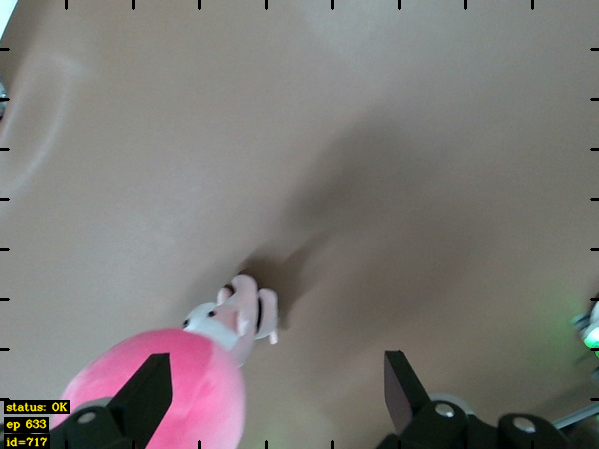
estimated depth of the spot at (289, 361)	750 mm
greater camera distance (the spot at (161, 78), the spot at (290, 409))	the spot at (290, 409)
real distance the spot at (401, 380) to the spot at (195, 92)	539 mm
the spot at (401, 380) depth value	123 mm
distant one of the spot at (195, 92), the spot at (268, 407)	the spot at (268, 407)
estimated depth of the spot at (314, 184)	590 mm
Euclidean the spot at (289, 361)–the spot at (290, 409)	140 mm
